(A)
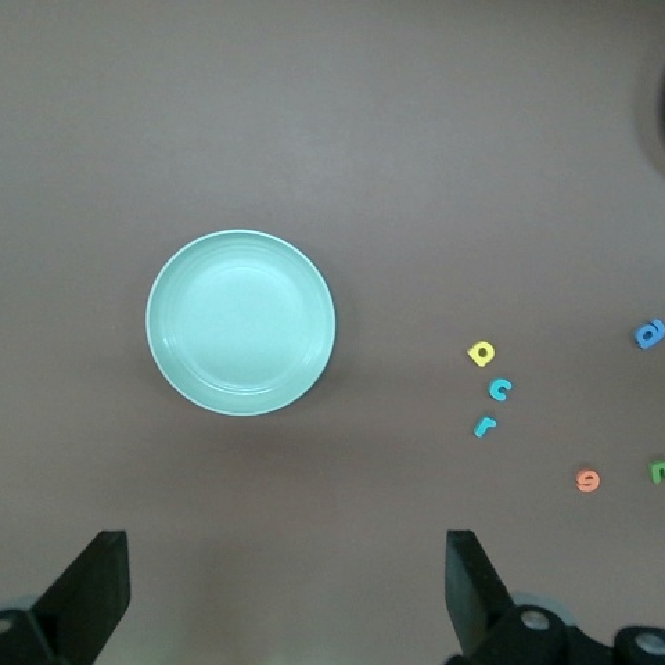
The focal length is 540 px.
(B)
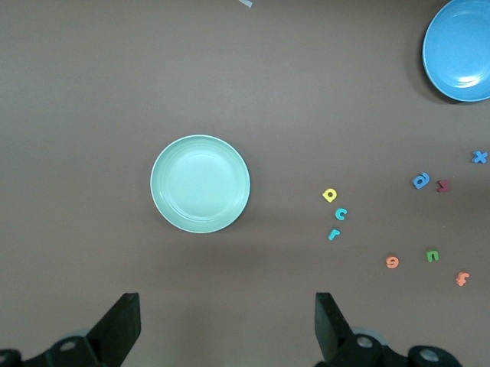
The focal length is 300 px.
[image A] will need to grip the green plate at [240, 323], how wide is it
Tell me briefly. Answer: Best guess: 20 cm.
